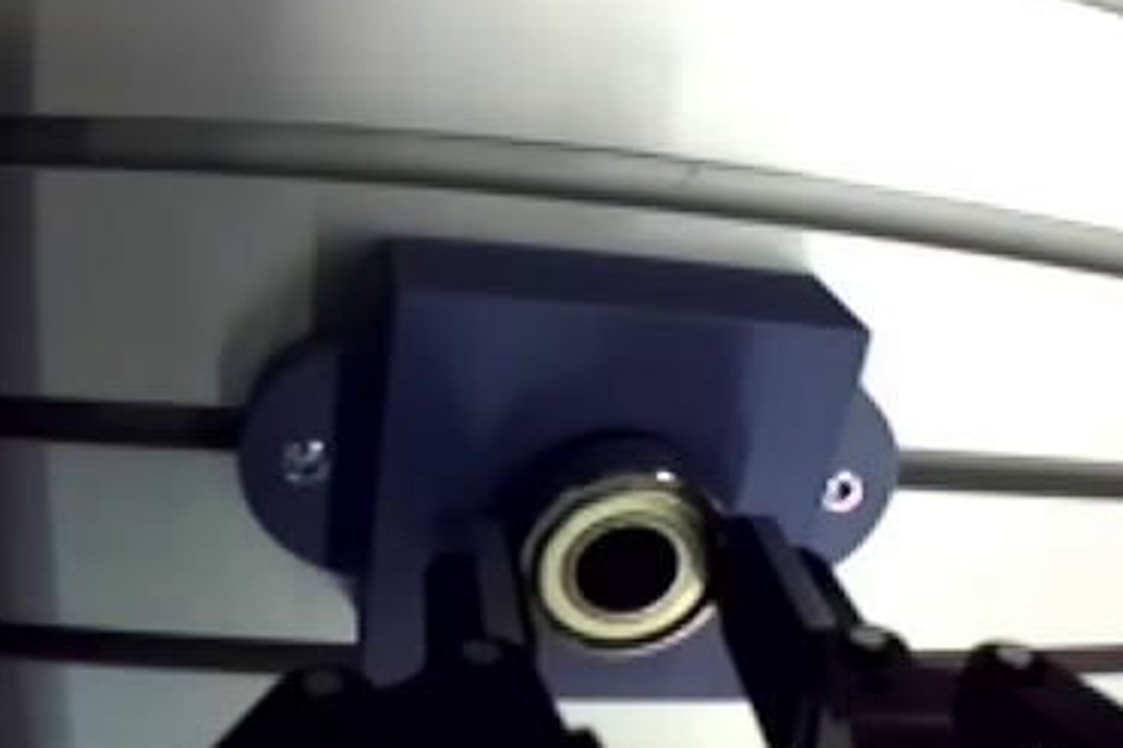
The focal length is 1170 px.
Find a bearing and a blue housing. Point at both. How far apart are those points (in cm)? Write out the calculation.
Bearing: at (634, 561), depth ≈ 17.8 cm
Blue housing: at (612, 367), depth ≈ 17.3 cm
Difference in the image plane ≈ 3.0 cm
Depth difference = 17.8 − 17.3 = 0.5 cm
Total distance = √(difference in the image plane² + depth difference²) = √(3.0² + 0.5²) = 3.0 cm
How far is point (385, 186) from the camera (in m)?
0.181
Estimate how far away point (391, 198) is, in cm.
18.2
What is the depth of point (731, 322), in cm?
17.1
